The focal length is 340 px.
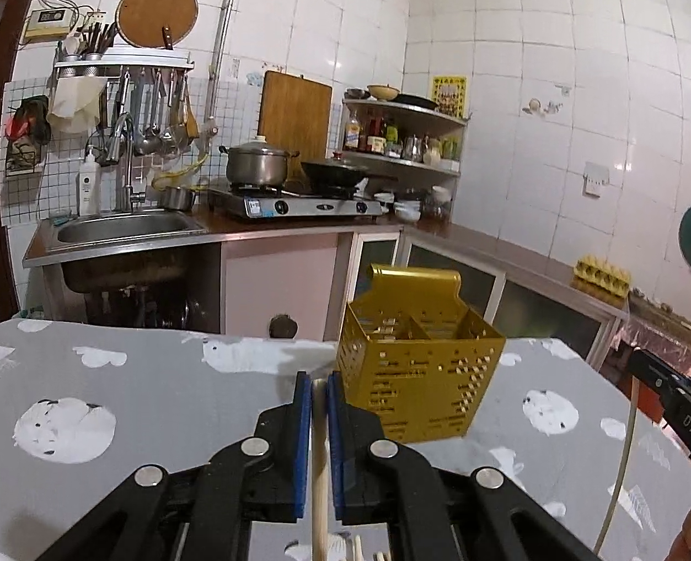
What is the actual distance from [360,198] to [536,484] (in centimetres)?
145.4

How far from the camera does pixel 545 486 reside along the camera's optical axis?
272 millimetres

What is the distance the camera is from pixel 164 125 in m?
1.168

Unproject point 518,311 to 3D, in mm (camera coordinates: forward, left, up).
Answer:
(1297, -729, -121)

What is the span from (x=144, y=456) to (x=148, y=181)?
4.248ft

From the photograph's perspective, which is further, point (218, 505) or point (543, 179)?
point (543, 179)

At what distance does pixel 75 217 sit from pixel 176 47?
0.838 metres

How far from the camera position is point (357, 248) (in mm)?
1459

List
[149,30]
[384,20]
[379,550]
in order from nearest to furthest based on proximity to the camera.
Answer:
[379,550] → [149,30] → [384,20]

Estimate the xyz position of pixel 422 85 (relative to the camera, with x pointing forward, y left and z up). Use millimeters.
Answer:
(1992, -540, 1313)

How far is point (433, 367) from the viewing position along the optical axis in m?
0.294

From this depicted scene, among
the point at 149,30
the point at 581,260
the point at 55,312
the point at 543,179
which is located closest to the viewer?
the point at 55,312

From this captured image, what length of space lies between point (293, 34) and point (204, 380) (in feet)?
5.853

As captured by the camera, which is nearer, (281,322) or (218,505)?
(218,505)

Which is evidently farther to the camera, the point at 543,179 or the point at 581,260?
the point at 543,179

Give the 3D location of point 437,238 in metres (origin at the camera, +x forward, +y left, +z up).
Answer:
(1.498, -0.417, 0.192)

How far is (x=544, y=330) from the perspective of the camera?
1.228 meters

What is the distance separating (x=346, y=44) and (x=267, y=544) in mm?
2190

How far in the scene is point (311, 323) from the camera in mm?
1511

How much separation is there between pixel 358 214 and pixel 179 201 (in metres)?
0.765

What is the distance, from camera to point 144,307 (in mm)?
1090

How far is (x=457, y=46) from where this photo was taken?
1739 millimetres

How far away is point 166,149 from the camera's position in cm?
119.9
